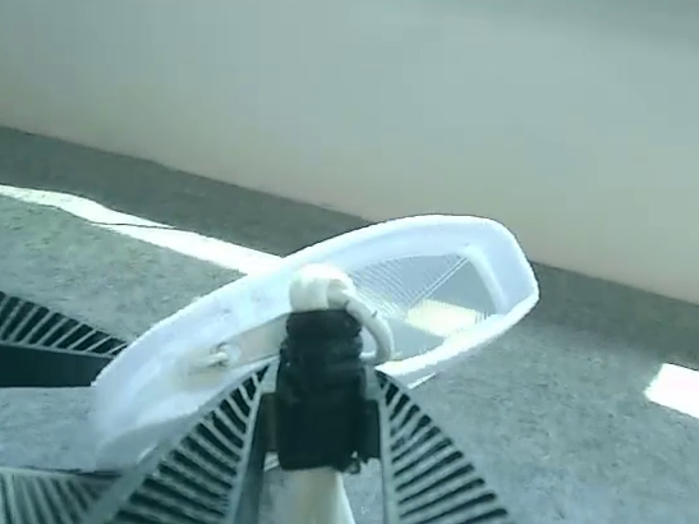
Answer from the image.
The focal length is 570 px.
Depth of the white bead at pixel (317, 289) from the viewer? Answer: 0.123m
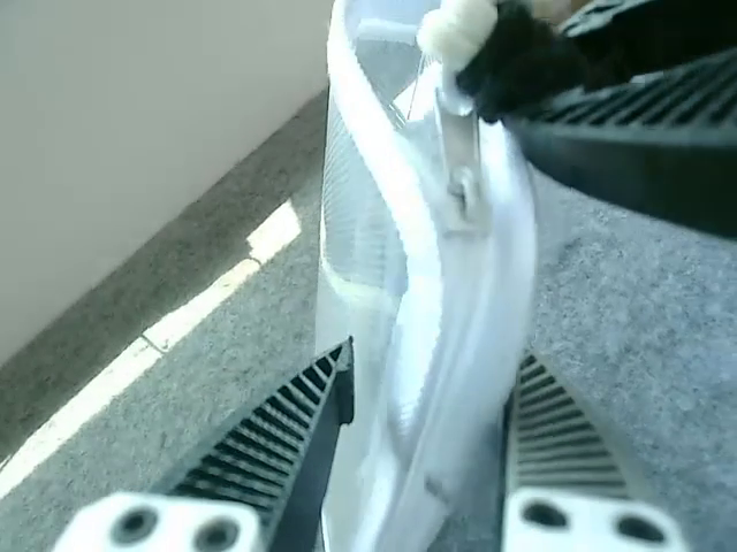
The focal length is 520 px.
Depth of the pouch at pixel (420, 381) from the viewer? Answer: 0.099m
